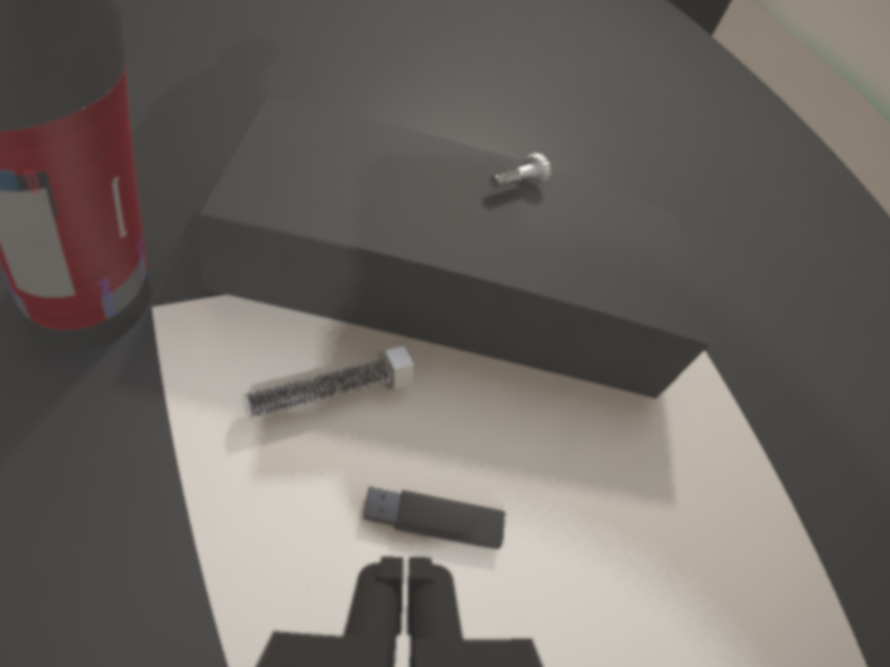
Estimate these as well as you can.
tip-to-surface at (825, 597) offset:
20.4 centimetres to the right / 5.8 centimetres down / 7.9 centimetres forward
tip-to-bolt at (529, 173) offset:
5.4 centimetres to the right / 14.2 centimetres up / 11.1 centimetres forward
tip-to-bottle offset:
10.2 centimetres to the left / 12.1 centimetres up / 0.7 centimetres back
